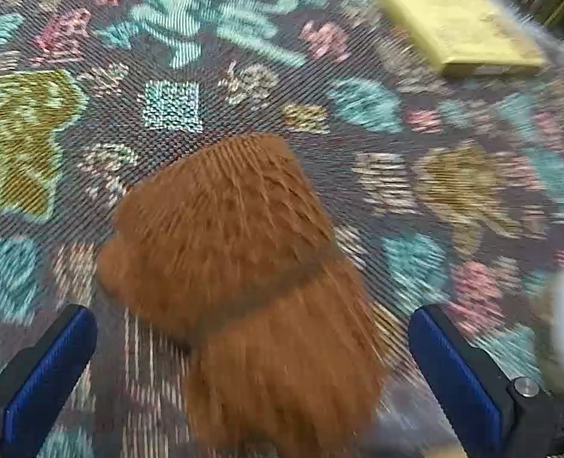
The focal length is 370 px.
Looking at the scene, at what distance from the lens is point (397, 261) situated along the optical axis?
0.190 meters

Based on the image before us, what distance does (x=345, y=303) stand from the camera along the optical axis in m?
0.112

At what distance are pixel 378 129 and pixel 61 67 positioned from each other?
0.684 feet

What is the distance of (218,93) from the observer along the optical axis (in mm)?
207

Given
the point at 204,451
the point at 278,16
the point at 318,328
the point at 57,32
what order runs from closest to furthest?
the point at 318,328
the point at 204,451
the point at 57,32
the point at 278,16

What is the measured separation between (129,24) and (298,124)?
143 mm

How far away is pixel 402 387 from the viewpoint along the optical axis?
16.3 centimetres

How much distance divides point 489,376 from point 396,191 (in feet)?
0.476

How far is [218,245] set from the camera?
0.110 m

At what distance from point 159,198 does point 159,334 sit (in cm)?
6.6

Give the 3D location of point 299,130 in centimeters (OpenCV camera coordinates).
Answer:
(1.1, -5.7, 20.9)

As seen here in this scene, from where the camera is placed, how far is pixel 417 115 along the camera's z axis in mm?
239

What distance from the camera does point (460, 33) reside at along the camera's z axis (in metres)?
0.276

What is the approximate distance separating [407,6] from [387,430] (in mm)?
317

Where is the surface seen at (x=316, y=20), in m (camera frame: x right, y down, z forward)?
(0.031, -0.164, 0.261)

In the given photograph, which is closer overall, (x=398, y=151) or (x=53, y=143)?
(x=53, y=143)

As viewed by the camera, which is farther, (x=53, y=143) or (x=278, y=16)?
(x=278, y=16)

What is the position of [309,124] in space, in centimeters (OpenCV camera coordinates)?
(1.7, -6.1, 21.3)

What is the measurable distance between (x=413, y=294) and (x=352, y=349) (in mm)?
93

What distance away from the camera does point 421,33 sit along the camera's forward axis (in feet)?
0.848

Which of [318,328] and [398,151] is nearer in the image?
[318,328]

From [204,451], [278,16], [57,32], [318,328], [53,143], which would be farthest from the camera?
[278,16]

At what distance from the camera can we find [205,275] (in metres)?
0.108
